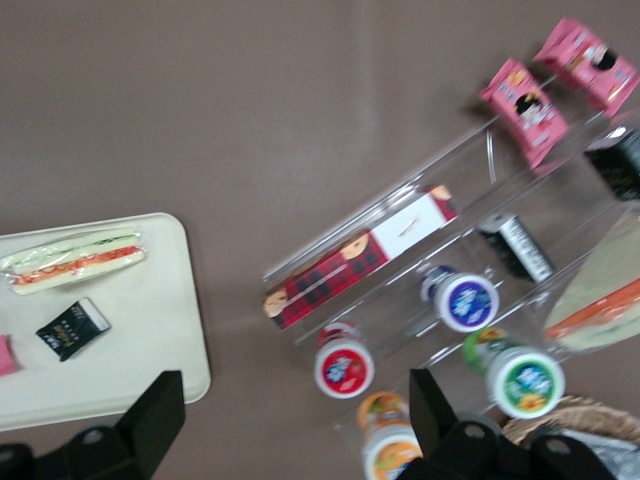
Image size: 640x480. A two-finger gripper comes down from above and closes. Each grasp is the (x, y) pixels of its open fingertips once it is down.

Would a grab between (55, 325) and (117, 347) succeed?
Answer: No

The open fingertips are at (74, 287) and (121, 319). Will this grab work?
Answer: No

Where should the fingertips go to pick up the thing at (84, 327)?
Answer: [[59, 308], [106, 341]]

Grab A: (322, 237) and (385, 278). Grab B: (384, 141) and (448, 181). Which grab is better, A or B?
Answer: A

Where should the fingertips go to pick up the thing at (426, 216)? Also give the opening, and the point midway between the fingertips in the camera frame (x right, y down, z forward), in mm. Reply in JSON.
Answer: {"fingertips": [[341, 231], [372, 277]], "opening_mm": 65, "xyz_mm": [38, 17, 449]}

